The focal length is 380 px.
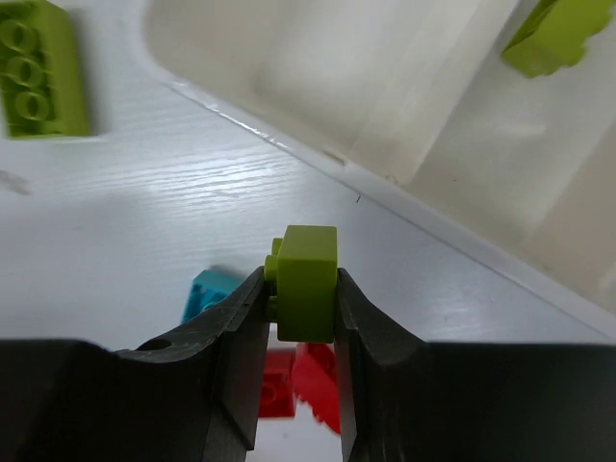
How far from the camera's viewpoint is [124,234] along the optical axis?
8.57 inches

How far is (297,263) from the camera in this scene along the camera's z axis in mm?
124

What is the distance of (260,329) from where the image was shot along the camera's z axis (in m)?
0.112

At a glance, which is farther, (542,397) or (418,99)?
(418,99)

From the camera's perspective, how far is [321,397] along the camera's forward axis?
0.656ft

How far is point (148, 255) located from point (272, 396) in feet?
0.353

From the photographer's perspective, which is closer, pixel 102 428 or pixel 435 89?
pixel 102 428

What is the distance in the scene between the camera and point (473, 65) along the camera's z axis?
0.188 meters

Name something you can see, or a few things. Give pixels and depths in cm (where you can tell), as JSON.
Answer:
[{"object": "longer lime brick", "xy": [39, 67], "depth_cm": 18.0}, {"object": "small lime brick", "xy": [308, 255], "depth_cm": 12.6}, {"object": "white tray", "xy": [405, 192]}]

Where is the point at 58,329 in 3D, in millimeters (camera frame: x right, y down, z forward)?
(-161, 63, 233)

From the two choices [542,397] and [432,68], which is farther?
[432,68]

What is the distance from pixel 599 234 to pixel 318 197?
155mm

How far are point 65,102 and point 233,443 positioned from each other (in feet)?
0.615

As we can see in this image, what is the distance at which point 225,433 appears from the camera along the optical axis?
74mm

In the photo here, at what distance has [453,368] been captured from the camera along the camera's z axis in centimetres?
3.3

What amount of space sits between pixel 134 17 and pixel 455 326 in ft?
0.797

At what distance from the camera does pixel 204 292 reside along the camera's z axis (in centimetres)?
20.3

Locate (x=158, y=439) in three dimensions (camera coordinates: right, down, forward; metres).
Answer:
(-0.021, 0.028, 0.050)
